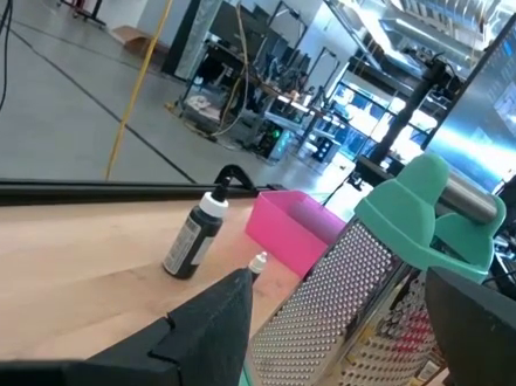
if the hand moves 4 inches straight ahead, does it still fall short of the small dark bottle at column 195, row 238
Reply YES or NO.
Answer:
YES
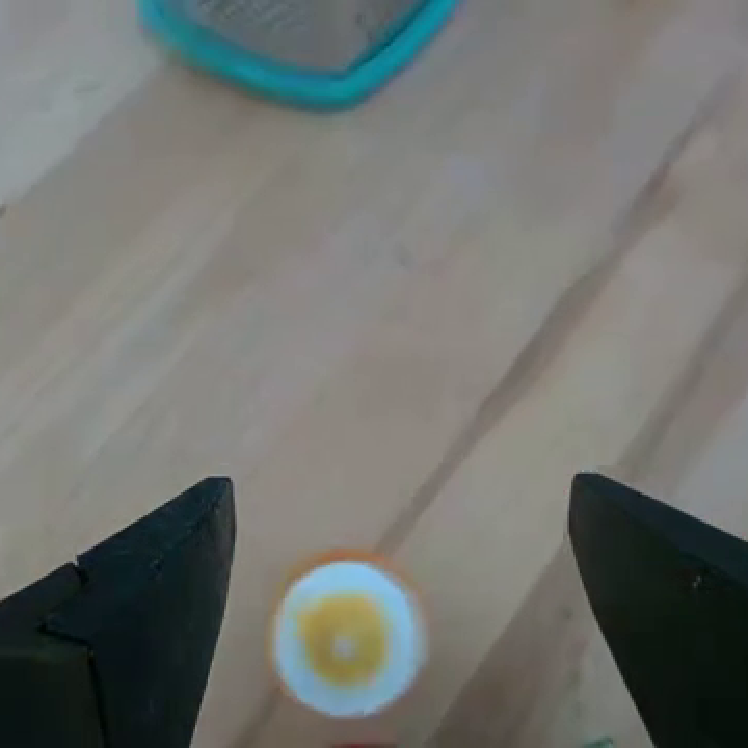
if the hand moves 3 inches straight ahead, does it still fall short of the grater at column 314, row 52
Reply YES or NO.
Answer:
YES
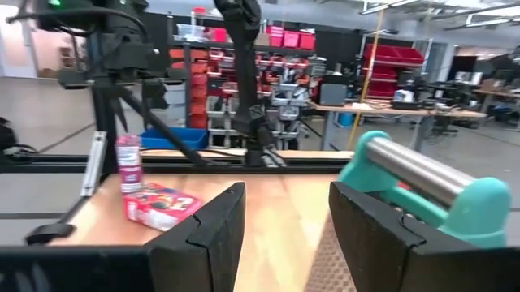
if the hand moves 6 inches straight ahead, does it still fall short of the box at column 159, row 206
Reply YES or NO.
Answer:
YES
